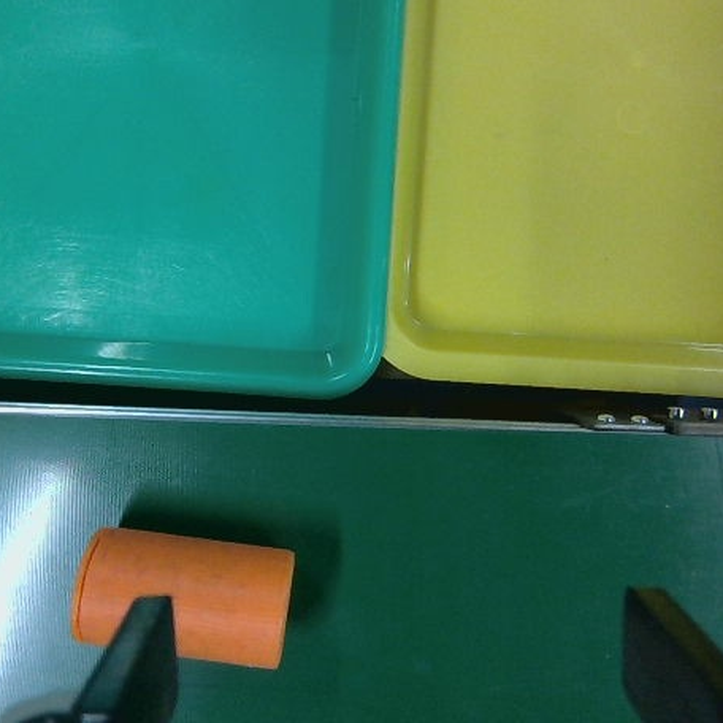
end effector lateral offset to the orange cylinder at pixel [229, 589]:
0.054 meters left
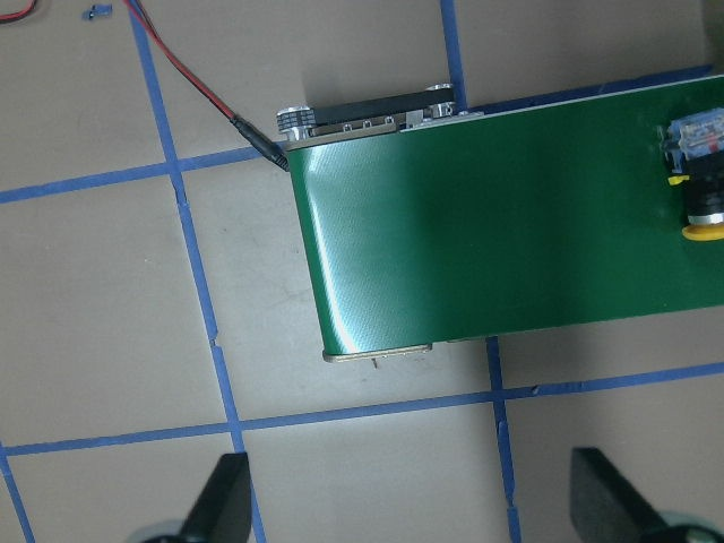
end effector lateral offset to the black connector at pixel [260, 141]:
0.098 meters left
